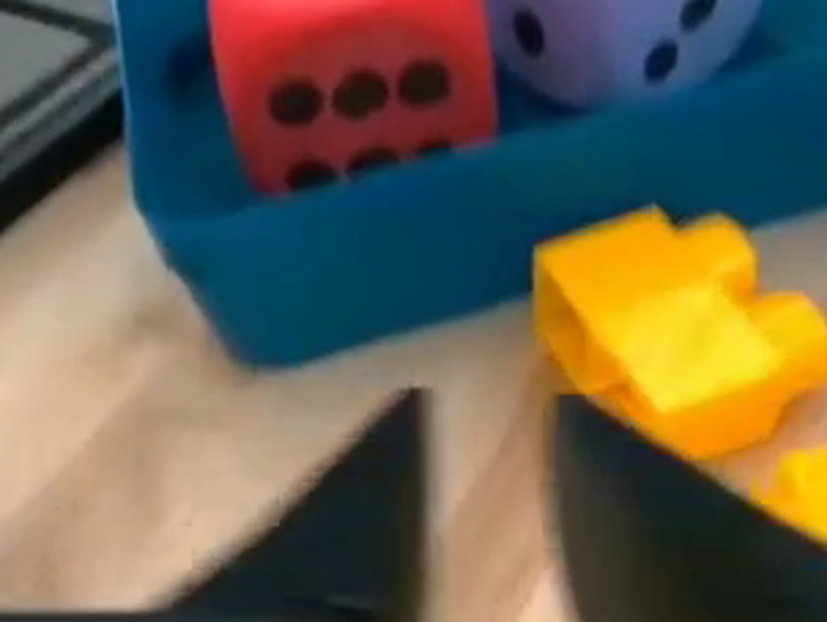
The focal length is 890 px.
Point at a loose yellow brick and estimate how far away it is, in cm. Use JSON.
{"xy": [683, 324], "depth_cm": 22.2}
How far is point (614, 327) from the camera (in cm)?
22.4
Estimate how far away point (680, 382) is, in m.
0.21
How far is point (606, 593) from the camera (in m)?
0.09
